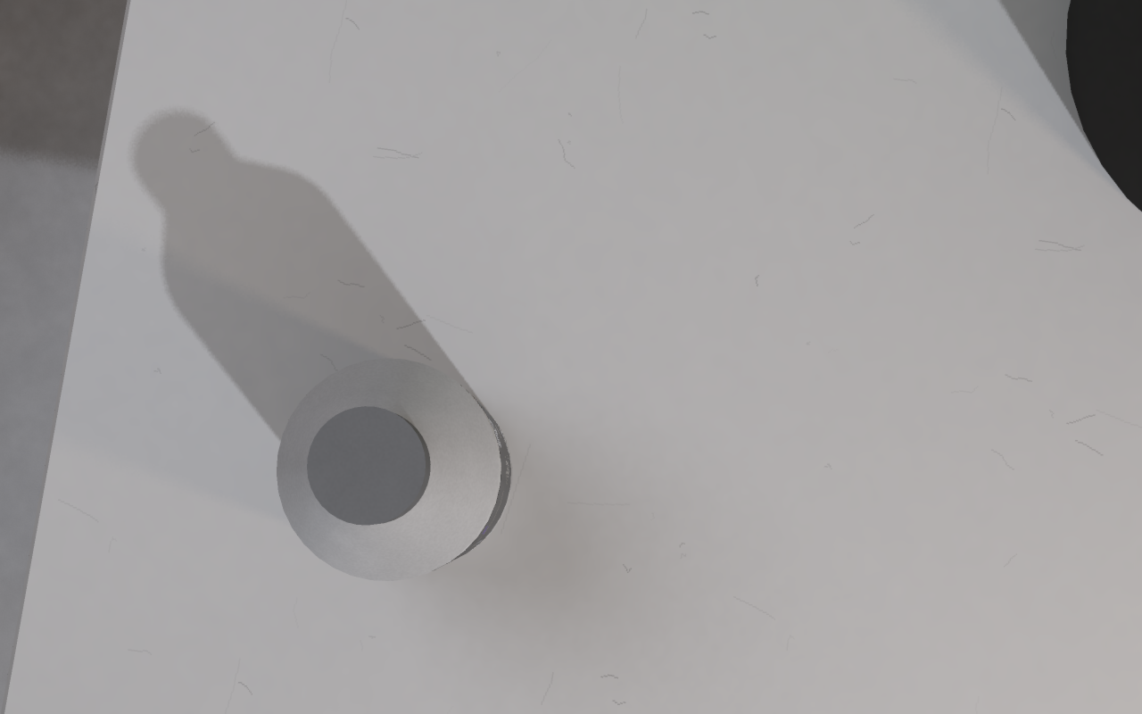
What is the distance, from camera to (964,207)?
1.673ft

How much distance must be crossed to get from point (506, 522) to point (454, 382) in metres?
0.106

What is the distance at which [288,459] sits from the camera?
39.9 centimetres

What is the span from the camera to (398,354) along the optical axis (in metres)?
0.505

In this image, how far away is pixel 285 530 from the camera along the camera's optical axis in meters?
0.499

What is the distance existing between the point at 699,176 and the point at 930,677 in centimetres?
19.2

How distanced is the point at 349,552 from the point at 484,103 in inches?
7.47

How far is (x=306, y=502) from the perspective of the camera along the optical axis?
39.1cm

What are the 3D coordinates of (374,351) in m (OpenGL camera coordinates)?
(-0.069, 0.002, -0.505)

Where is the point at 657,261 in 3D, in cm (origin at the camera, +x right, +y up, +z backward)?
(3.1, 3.4, -50.8)

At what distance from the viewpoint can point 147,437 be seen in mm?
502

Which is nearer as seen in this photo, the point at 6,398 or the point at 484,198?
the point at 484,198

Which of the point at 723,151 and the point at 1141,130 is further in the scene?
the point at 723,151

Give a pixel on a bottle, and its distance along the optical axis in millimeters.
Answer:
(392, 470), 363 millimeters

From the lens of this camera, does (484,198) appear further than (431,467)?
Yes

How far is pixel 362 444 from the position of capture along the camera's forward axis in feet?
1.194

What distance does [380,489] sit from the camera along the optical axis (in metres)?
0.363
